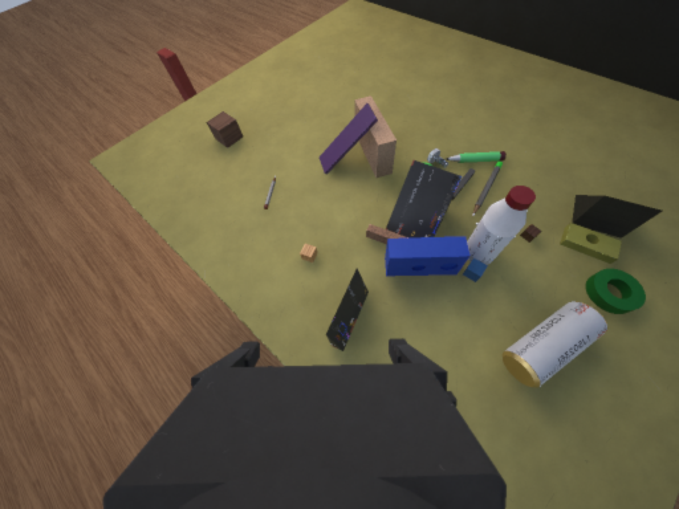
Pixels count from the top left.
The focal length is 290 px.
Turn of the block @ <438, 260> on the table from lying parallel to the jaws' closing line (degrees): 2
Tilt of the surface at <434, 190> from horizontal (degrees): 42
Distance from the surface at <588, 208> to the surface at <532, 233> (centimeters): 9
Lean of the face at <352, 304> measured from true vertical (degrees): 14
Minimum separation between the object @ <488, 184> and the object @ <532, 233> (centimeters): 8
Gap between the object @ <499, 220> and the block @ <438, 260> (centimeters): 2
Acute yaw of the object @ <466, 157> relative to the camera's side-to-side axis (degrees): 0
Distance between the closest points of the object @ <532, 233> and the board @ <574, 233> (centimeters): 4
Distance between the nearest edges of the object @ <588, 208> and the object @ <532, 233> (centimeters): 7
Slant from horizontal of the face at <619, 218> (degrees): 90
